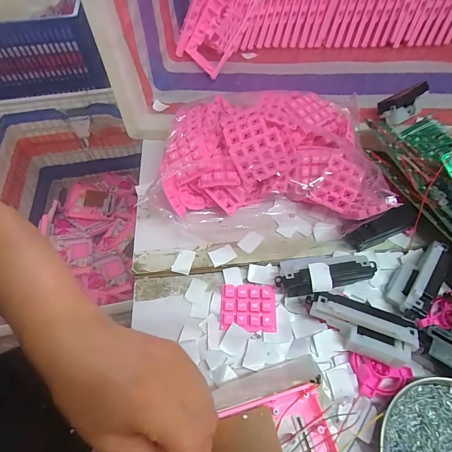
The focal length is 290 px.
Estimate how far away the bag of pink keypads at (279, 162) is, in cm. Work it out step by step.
Endpoints: (159, 182), (389, 187)
Real size ≈ 30.3 cm
Size in the image = sqrt((389 - 159)^2 + (187 - 182)^2) = 230 px
Distance from the camera = focal length * real size / size in the image = 290 * 30.3 / 230 = 38.2 cm
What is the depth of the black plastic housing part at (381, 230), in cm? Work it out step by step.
Endpoints: (350, 245), (416, 209)
Real size ≈ 9.0 cm
Size in the image = sqrt((416 - 350)^2 + (245 - 209)^2) = 75 px
Distance from the camera = focal length * real size / size in the image = 290 * 9.0 / 75 = 34.8 cm
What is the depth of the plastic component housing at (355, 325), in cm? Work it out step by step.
Endpoints: (307, 308), (418, 349)
Real size ≈ 11.6 cm
Size in the image = sqrt((418 - 307)^2 + (349 - 308)^2) = 118 px
Distance from the camera = focal length * real size / size in the image = 290 * 11.6 / 118 = 28.5 cm
